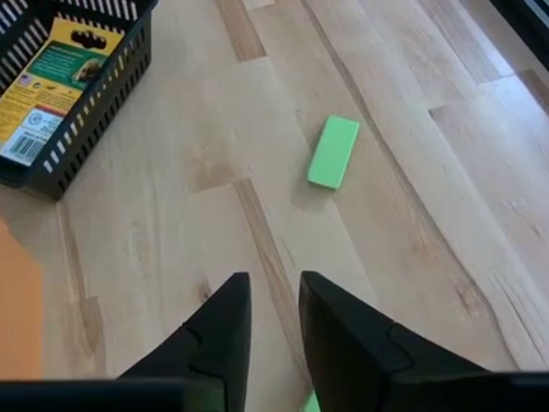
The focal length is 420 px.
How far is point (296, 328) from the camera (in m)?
0.229
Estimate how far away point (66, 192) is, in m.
0.270
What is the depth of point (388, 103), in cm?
29.0
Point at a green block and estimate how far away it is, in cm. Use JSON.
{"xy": [339, 136], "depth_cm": 26.9}
